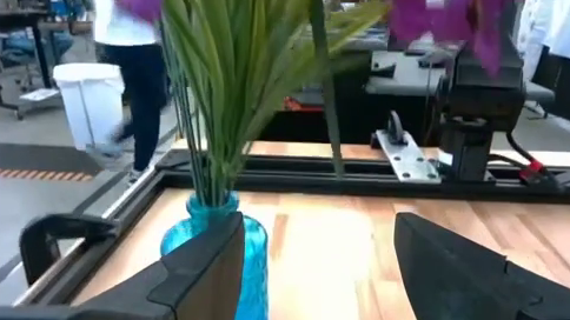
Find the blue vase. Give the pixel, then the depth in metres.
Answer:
[253, 287], 0.217 metres

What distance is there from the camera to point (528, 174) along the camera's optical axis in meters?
0.449

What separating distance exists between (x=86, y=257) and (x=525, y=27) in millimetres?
4884

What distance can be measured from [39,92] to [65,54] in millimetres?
634

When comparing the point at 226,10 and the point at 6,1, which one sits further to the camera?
the point at 6,1

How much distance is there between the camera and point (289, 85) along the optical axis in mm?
166

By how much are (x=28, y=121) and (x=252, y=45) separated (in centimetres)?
398.7

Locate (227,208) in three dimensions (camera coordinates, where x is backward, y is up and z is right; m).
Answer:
(-0.208, -0.027, -0.031)

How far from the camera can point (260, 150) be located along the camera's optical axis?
57.4 cm

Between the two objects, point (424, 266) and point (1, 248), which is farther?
point (1, 248)

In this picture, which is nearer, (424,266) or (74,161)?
(424,266)

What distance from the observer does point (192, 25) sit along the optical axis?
14.6 centimetres

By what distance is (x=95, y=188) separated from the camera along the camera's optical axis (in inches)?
89.05

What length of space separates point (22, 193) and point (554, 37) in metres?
4.602

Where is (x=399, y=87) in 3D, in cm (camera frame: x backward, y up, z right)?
(-73.6, 14.0, 22.2)

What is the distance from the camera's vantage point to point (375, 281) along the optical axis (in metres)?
0.311

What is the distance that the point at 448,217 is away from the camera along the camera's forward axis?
0.410 meters

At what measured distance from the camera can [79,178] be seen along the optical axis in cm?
239.0
